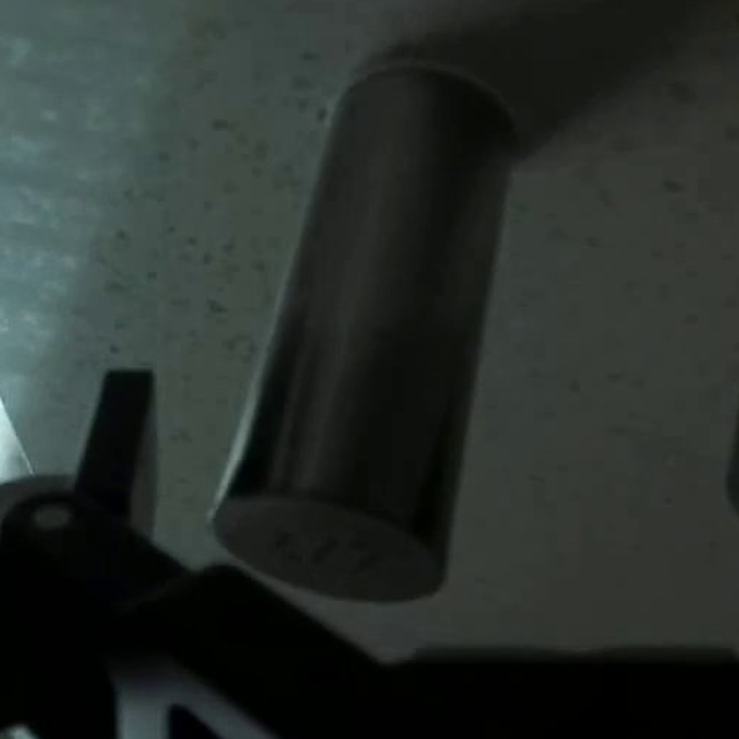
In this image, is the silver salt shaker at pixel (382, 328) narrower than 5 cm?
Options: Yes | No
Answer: Yes
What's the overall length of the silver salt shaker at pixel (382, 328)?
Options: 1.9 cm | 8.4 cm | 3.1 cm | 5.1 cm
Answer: 8.4 cm
